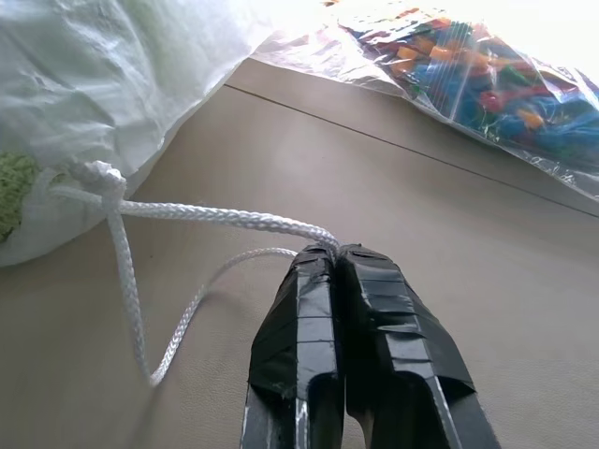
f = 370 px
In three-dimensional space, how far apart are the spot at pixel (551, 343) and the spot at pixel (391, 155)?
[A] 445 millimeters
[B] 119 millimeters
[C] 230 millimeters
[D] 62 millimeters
B

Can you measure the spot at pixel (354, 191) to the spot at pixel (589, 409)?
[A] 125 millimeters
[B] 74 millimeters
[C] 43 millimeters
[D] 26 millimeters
A

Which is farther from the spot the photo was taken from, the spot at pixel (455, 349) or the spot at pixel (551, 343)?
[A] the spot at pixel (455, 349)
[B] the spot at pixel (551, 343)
B

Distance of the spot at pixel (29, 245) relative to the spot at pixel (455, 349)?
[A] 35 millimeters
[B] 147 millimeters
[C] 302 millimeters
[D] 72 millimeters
B

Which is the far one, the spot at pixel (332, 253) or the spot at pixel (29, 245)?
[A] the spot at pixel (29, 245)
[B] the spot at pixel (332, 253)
A

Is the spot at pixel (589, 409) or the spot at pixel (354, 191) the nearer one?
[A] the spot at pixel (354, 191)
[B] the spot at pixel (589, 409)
B

